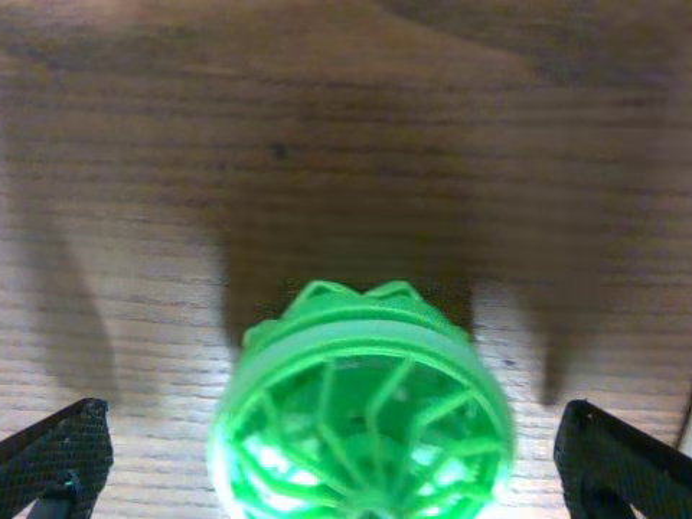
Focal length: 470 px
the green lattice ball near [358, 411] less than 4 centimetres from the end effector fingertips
yes
